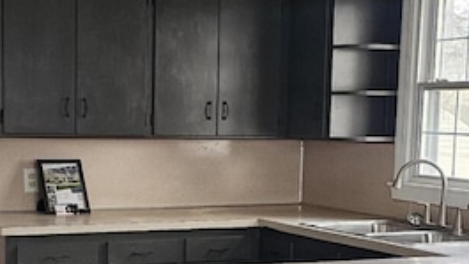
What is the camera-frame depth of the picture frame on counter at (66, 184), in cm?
494.9
